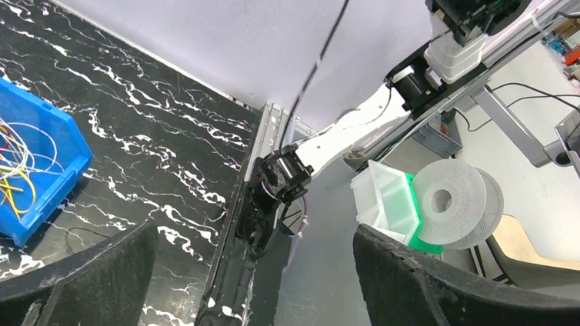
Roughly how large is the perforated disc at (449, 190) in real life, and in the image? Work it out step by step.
Actual size ≈ 19.0 cm
Edges: (446, 159), (455, 241)
Size in pixels = √((455 − 446)² + (241 − 159)²) = 82 px
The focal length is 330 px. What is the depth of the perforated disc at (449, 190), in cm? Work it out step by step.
Depth = focal length × actual size ÷ size in pixels = 330 × 19.0 ÷ 82 = 76.5 cm
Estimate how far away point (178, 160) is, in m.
0.624
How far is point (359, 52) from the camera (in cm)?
69.1
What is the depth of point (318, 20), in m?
0.652
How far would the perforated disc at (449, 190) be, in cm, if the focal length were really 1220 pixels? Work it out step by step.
Depth = focal length × actual size ÷ size in pixels = 1220 × 19.0 ÷ 82 = 282.7 cm
